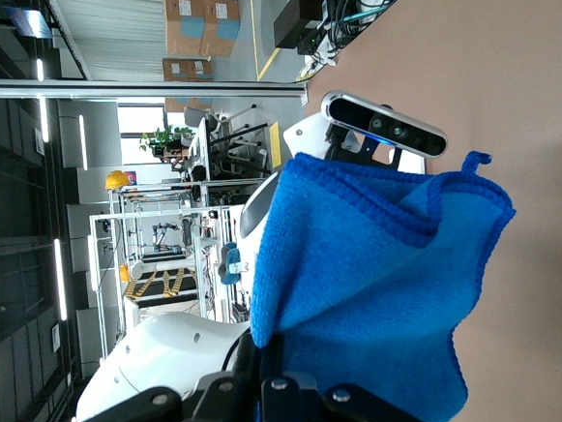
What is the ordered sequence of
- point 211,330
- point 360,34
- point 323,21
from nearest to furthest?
1. point 211,330
2. point 360,34
3. point 323,21

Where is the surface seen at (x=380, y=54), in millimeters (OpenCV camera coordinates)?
(229, -359, 861)

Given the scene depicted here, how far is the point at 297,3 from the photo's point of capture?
40.57 inches

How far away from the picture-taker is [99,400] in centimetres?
35.0

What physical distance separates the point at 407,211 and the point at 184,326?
0.921 ft

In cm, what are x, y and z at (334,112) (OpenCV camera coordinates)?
(3.7, -6.8, 25.9)

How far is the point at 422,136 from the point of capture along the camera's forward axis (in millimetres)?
257

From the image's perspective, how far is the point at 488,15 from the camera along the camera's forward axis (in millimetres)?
582

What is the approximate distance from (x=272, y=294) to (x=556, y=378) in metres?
0.585

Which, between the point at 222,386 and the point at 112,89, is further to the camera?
the point at 112,89

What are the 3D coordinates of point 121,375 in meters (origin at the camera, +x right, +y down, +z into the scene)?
(-0.147, 0.151, 0.341)

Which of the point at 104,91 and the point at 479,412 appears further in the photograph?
the point at 104,91

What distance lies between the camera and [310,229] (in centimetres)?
14.0

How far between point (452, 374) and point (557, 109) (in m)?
0.488

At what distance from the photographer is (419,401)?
0.159m

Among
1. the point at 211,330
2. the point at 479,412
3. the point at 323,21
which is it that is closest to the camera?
the point at 211,330

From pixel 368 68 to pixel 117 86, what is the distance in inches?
31.29

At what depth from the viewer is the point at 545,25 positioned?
1.634ft

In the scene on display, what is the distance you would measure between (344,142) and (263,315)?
189 mm

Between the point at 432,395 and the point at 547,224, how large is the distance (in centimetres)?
47.4

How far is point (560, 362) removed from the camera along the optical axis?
51.0cm

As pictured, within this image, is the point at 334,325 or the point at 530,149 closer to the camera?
the point at 334,325

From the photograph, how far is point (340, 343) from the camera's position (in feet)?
0.486
